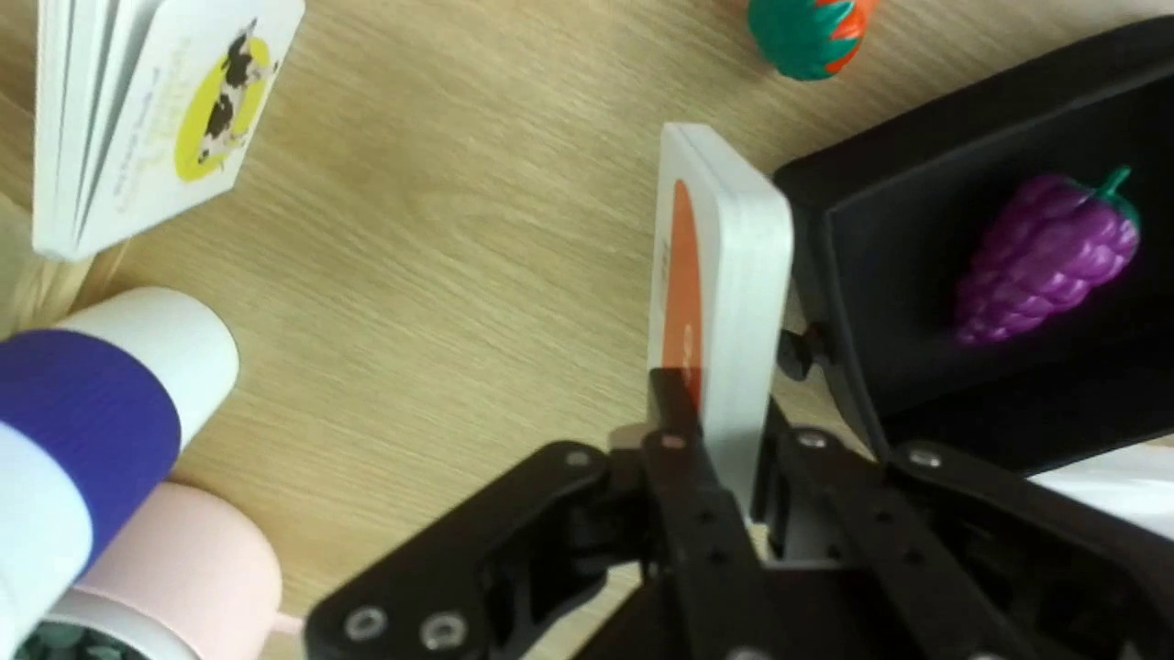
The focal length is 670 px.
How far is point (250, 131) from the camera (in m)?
0.280
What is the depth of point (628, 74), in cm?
27.4
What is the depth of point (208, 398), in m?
0.305
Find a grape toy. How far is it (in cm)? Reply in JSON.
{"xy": [1046, 261], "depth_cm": 25.4}
